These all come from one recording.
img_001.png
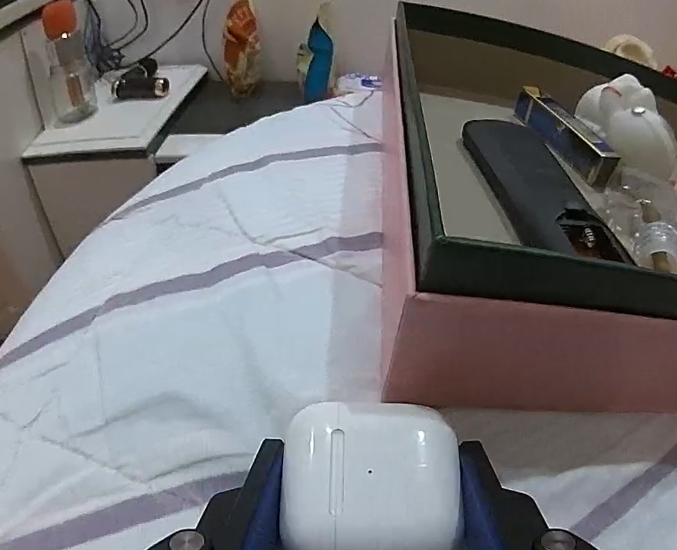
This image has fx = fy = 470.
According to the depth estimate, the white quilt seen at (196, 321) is 14 cm from the camera.
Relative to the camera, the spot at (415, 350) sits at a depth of 11 cm.
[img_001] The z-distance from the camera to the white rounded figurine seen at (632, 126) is 20 cm.
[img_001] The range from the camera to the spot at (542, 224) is 17 cm.
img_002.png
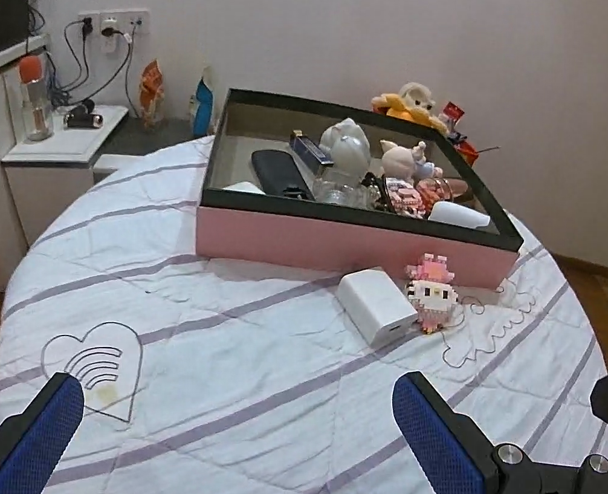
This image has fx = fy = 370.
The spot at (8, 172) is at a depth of 81 cm.
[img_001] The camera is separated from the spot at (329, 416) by 11 cm.
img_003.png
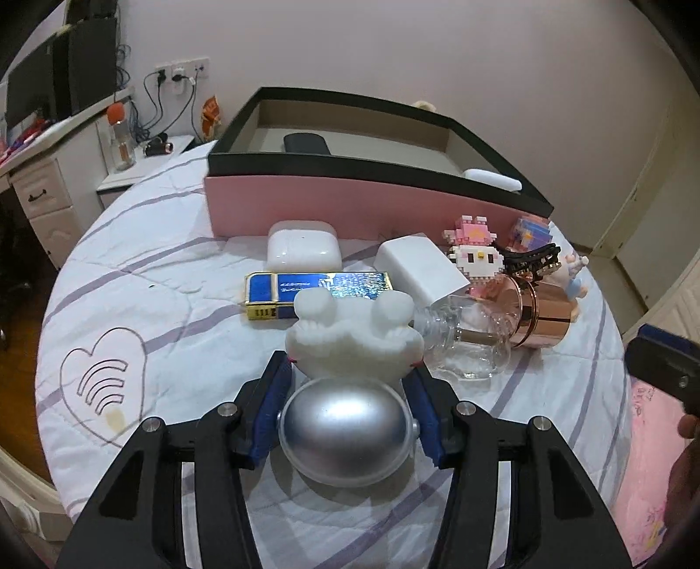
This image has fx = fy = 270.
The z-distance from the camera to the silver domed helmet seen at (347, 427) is 7 cm.
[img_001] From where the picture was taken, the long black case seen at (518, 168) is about 20 cm away.
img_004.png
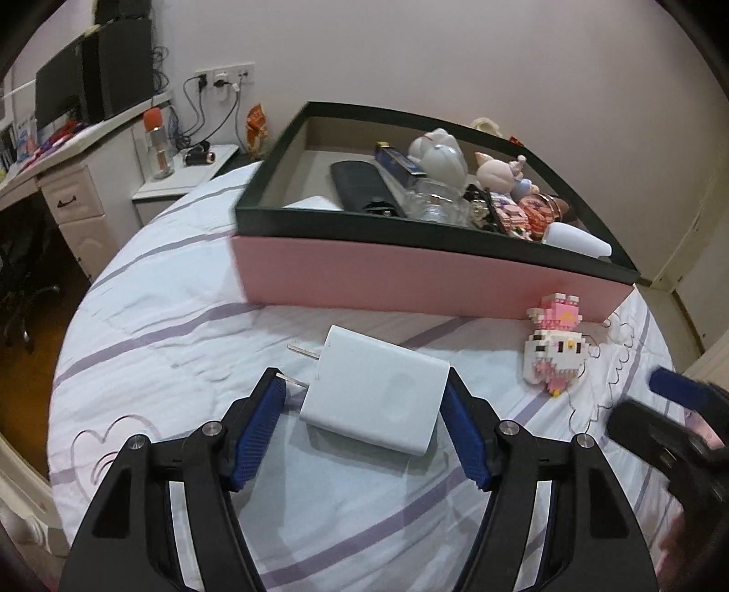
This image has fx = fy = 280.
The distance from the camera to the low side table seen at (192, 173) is 77 cm.
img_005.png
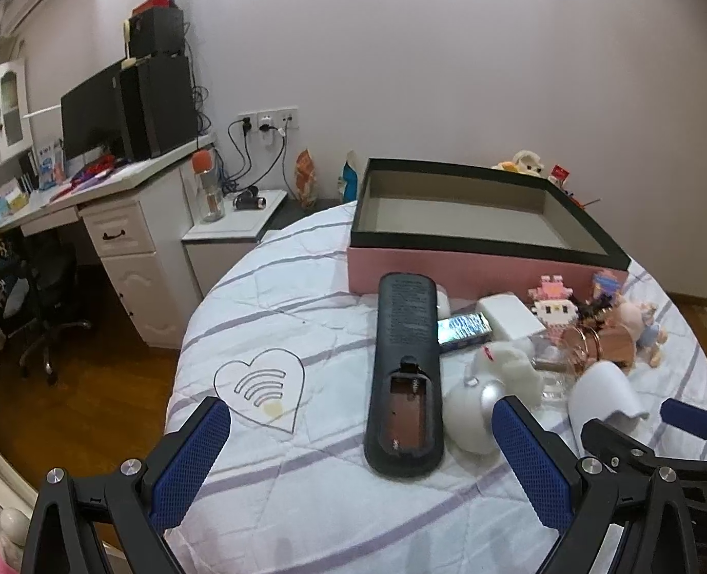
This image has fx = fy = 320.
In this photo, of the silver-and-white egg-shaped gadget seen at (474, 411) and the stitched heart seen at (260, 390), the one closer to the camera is the silver-and-white egg-shaped gadget.
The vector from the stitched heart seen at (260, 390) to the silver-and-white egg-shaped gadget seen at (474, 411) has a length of 13 cm.
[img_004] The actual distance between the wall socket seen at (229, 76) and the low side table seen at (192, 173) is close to 42 cm.
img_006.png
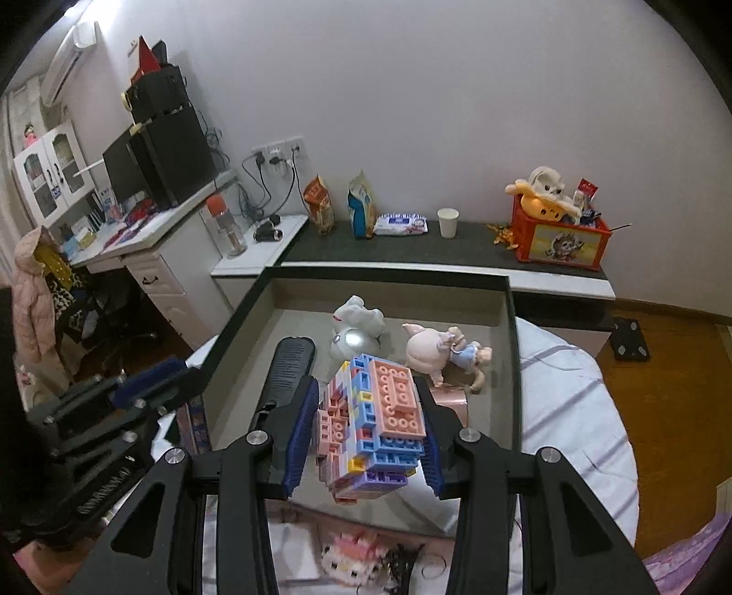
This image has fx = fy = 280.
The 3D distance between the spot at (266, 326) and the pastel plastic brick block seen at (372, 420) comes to 29 cm.
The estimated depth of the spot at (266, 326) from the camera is 34 cm.
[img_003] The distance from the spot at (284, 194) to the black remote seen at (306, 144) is 13 cm.
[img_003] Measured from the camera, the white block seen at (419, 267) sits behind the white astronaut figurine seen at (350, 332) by 6 cm.
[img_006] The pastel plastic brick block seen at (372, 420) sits 8 cm from the camera.
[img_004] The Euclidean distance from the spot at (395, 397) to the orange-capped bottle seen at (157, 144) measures 104 cm.
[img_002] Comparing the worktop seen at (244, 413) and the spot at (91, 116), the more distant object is the spot at (91, 116).
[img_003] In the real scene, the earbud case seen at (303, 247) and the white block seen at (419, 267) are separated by 7 cm, point to point.
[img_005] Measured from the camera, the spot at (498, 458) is 15 cm away.
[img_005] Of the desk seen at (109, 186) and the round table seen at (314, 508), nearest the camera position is the round table.
